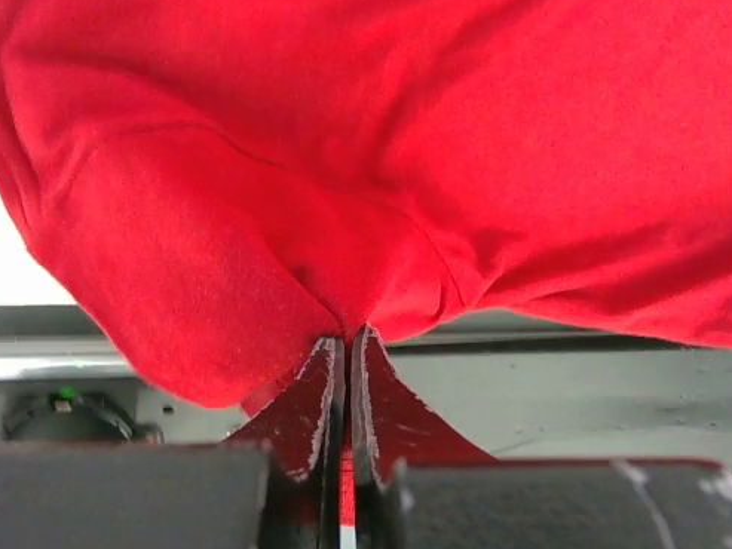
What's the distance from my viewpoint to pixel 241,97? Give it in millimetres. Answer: 242 millimeters
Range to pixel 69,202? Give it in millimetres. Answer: 215 millimeters
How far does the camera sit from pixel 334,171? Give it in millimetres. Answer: 259 millimeters
